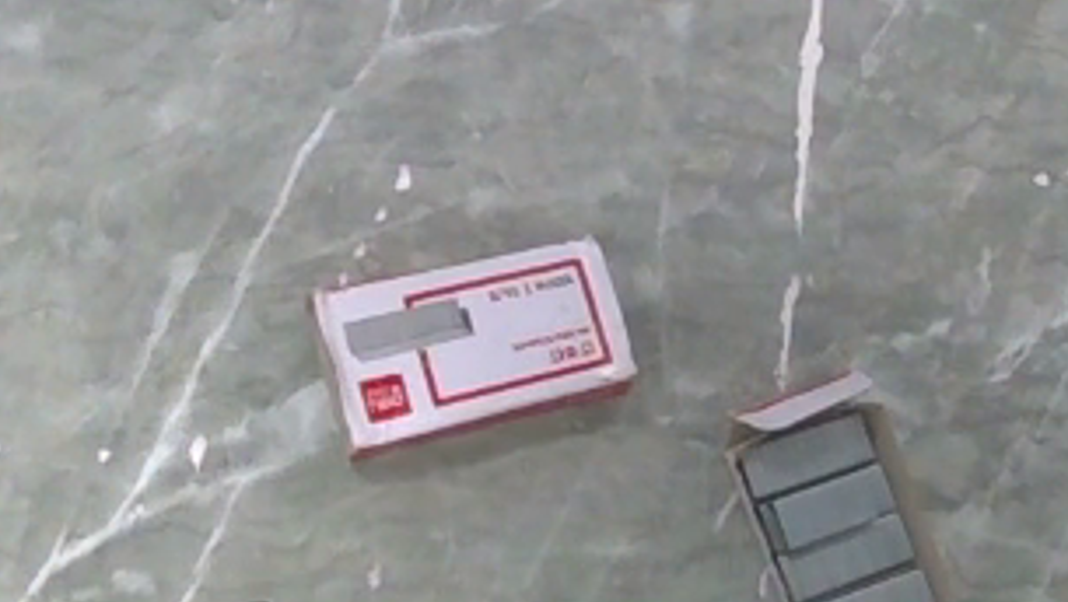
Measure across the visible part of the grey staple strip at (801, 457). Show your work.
Real span ≈ 3.2 cm
Edge pixels: (747, 476), (866, 435)
Span in pixels = sqrt((866 - 747)^2 + (476 - 435)^2) = 126 px
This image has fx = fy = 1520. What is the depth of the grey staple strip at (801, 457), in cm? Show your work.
Depth = focal length * real span / span in pixels = 1520 * 3.2 / 126 = 38.6 cm
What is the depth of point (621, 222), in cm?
38.2
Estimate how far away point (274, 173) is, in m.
0.361
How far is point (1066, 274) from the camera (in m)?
0.414
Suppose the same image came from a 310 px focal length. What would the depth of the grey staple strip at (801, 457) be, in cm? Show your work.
Depth = focal length * real span / span in pixels = 310 * 3.2 / 126 = 7.9 cm
